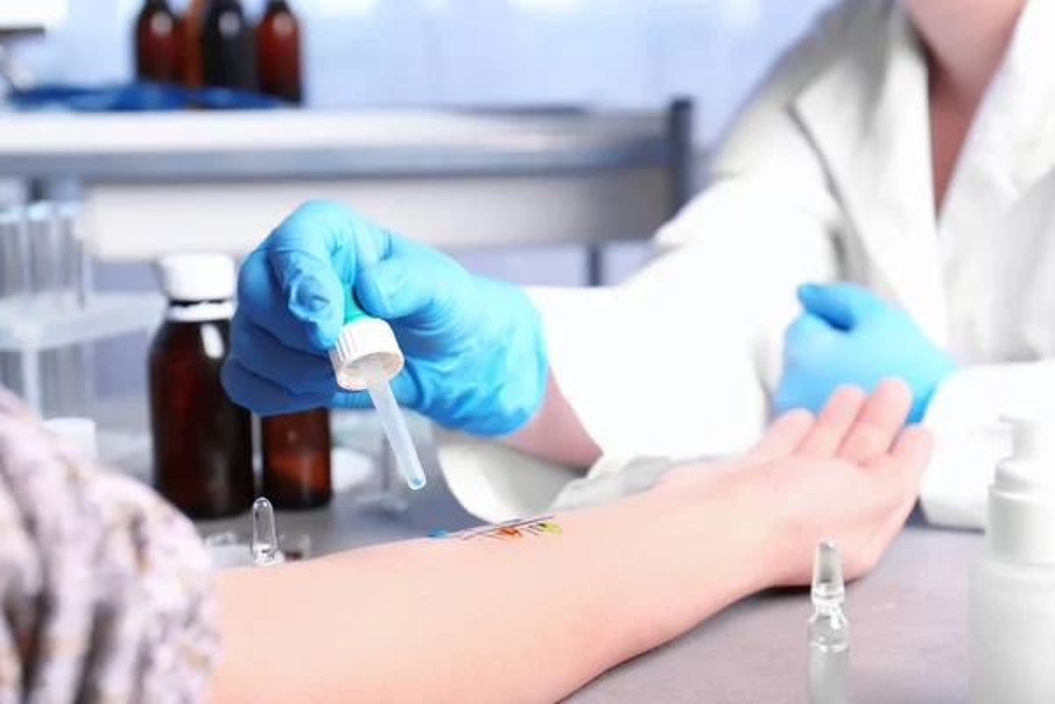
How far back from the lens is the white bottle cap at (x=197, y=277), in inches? The depth is 37.5 in.
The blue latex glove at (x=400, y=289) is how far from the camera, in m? It's roughly 0.864 m from the lens.
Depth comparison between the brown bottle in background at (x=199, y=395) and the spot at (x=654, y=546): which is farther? The brown bottle in background at (x=199, y=395) is more distant.
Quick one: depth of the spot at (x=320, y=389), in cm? Maybe 89.2 cm.
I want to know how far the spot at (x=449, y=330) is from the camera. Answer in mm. I'd estimate 924 mm.
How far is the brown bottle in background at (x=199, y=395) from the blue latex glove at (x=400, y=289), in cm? They're about 15.9 cm apart.
